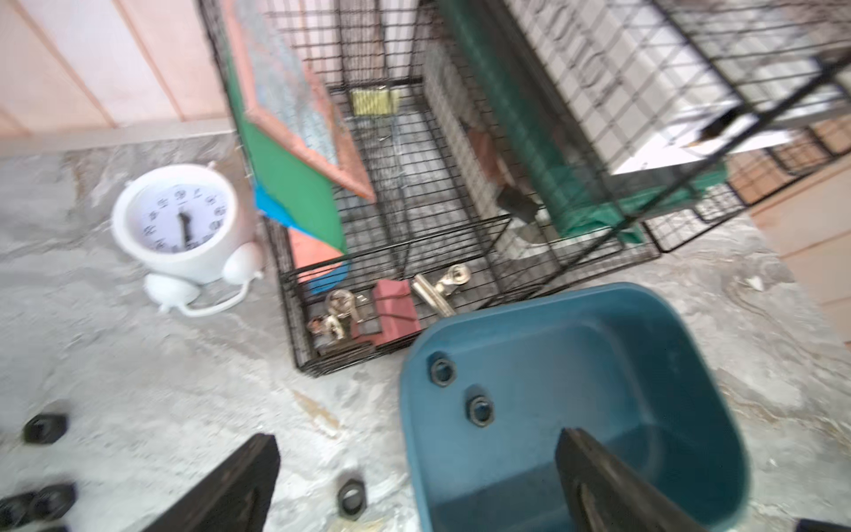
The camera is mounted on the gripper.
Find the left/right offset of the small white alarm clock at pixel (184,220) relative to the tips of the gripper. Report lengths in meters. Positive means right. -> -0.186
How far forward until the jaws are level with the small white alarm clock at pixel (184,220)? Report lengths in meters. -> 0.167
